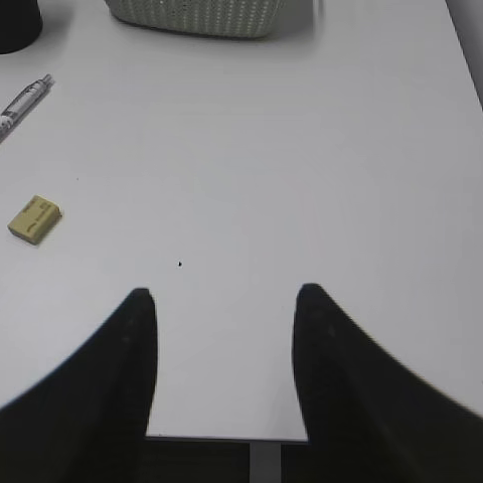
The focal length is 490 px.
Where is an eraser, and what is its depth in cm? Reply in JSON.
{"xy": [34, 217], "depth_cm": 35.3}
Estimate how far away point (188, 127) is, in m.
0.42
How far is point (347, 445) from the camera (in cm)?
8.1
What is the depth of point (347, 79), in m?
0.47
